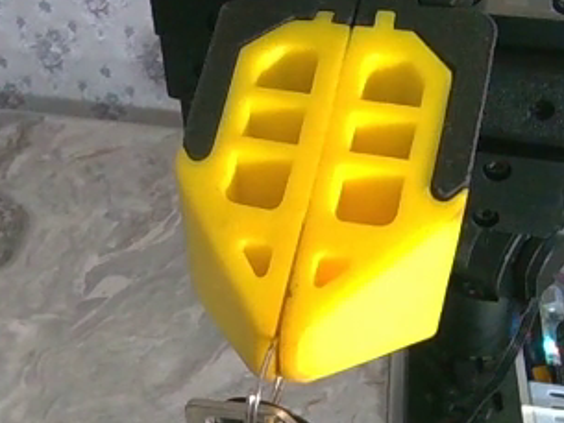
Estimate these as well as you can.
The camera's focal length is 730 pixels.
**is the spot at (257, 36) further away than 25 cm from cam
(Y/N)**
N.

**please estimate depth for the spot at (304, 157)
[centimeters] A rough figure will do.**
13 cm.

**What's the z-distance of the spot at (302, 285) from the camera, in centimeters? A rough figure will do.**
11 cm.

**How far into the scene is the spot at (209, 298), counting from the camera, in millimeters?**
130 mm.

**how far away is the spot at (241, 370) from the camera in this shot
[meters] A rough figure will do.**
0.46 m.

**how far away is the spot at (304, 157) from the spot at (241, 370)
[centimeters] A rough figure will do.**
35 cm.

